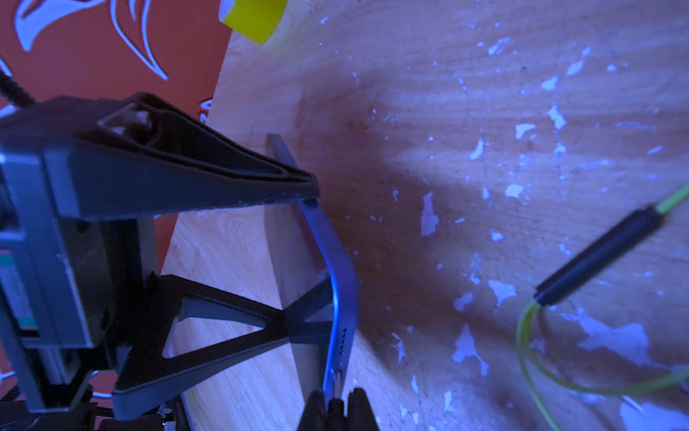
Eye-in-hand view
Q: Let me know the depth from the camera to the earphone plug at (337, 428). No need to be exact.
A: 79mm
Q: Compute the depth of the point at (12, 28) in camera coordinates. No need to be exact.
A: 415mm
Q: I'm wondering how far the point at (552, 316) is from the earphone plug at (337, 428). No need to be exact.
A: 74mm
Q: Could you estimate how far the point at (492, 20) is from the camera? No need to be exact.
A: 147mm
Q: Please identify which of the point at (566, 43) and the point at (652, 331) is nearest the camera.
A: the point at (652, 331)
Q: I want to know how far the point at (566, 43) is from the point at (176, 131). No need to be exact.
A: 147mm
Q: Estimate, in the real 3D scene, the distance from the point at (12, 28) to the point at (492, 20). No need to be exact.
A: 588mm
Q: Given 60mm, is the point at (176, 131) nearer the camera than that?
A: no
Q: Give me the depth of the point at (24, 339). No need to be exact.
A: 100mm
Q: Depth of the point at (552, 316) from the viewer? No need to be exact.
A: 101mm
